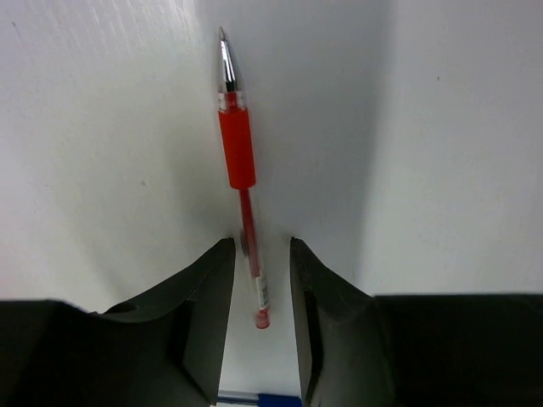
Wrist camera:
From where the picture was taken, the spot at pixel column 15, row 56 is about 0.11 m away.
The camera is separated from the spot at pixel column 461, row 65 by 0.12 m.
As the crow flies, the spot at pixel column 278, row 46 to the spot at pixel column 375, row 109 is 0.04 m.
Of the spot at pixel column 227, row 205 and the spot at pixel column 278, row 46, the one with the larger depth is the spot at pixel column 227, row 205.
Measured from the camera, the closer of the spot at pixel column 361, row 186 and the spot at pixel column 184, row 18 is the spot at pixel column 184, row 18.
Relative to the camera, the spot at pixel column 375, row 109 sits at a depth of 0.12 m.
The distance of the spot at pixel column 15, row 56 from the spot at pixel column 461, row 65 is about 0.15 m.
